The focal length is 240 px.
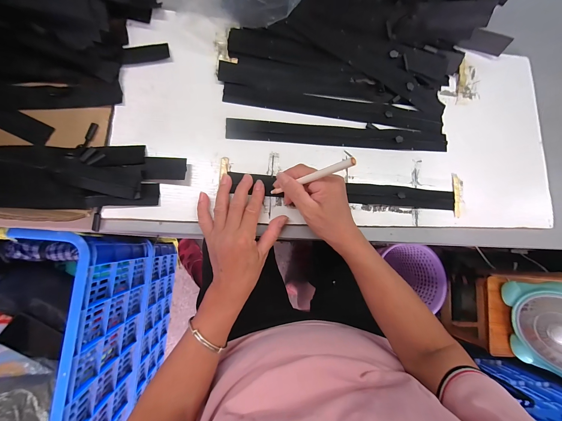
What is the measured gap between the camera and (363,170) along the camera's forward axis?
0.368 meters

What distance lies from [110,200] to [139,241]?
17.11 inches

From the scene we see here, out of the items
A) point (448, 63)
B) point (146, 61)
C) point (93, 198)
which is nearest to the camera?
point (93, 198)

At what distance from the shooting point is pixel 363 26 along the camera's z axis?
37.1 centimetres

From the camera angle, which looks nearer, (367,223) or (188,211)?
(188,211)

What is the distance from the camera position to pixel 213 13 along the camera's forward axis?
329mm

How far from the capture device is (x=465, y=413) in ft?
0.776

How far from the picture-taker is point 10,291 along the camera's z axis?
56.4cm

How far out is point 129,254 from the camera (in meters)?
0.627

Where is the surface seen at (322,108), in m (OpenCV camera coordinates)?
(0.065, -0.158, 0.373)

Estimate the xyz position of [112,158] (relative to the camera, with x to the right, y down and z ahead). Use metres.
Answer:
(-0.224, -0.069, 0.318)

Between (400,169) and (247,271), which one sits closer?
(247,271)

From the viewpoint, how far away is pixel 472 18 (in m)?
0.342

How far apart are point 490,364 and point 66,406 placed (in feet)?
3.953

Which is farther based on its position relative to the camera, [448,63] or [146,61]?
[448,63]

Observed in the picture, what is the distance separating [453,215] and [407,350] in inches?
8.47

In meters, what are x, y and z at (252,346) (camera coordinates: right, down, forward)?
(-0.042, 0.200, 0.353)

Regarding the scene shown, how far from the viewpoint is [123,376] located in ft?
2.095

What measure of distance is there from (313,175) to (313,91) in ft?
0.546

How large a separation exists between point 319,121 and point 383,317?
305mm

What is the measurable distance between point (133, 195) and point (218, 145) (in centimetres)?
13.0

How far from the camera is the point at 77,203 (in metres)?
0.305

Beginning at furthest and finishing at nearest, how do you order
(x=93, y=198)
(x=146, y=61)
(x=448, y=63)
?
(x=448, y=63) → (x=146, y=61) → (x=93, y=198)
